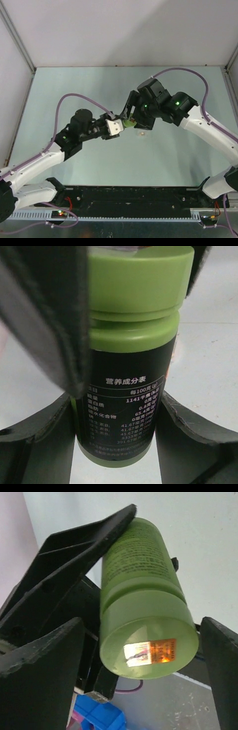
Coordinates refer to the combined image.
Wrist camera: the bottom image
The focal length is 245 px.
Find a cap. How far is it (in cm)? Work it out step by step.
Location: (173, 627)
Edge pixels: (100, 634), (197, 634)
Span in the image = 197 − 100 = 97 px
True span ≈ 4.6 cm
Depth = focal length × true span ÷ span in the image = 245 × 4.6 ÷ 97 = 11.6 cm
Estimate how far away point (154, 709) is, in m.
0.640
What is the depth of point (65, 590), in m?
0.159
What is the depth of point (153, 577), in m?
0.128
